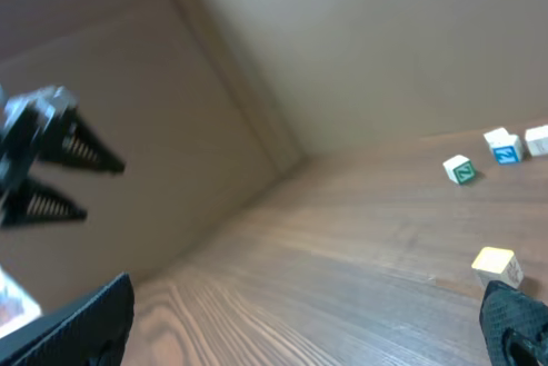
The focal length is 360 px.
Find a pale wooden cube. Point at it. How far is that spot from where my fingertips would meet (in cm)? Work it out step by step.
Where the fingertips would meet: at (307, 297), depth ≈ 9.5 cm
Pale wooden cube: at (539, 137), depth ≈ 49.6 cm
Ahead = object depth − fingertip depth = 49.6 − 9.5 = 40.1 cm
Right of the fingertips ≈ 32.1 cm
Down from the fingertips ≈ -7.3 cm
Straight-line distance = √(ahead² + right² + down²) = √(40.1² + 32.1² + (-7.3)²) = 51.9 cm
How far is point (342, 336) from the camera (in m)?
0.39
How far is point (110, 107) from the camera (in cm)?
87.4
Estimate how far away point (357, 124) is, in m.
0.93
